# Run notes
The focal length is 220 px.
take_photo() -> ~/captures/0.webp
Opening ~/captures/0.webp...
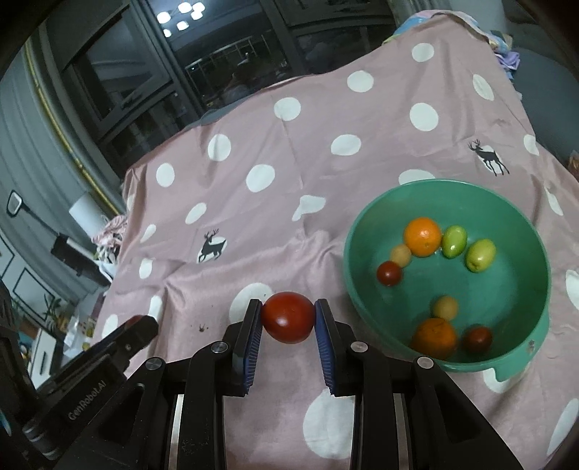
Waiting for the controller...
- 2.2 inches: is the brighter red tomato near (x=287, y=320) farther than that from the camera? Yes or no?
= Yes.
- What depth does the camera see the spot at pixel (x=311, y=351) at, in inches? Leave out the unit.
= 8.2
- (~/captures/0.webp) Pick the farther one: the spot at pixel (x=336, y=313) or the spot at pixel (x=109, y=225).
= spot at pixel (x=109, y=225)
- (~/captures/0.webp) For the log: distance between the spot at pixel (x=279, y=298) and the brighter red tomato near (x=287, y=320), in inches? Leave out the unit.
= 0.5
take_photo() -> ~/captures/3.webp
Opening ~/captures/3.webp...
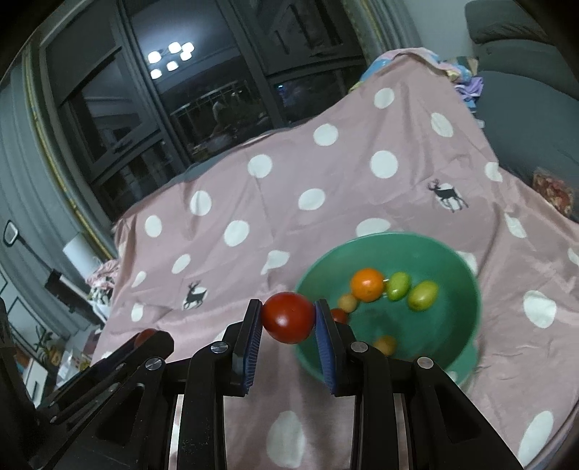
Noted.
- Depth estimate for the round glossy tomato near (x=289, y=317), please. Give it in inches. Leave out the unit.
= 4.2
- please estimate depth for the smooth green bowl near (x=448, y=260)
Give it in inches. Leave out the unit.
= 8.2
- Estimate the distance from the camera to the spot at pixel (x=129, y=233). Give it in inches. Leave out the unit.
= 23.4
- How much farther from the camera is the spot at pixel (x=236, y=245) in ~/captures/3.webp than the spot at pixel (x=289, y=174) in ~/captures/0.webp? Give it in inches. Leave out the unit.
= 2.9
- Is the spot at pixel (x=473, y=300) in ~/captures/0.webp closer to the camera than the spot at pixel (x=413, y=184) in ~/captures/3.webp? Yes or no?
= Yes.
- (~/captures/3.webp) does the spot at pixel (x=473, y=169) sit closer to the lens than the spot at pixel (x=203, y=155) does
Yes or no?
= Yes.
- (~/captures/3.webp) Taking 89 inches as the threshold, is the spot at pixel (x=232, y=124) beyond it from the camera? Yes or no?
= No.
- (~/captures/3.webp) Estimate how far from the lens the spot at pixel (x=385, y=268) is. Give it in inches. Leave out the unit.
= 11.3
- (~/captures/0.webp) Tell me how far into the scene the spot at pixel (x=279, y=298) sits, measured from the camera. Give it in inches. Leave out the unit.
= 4.4
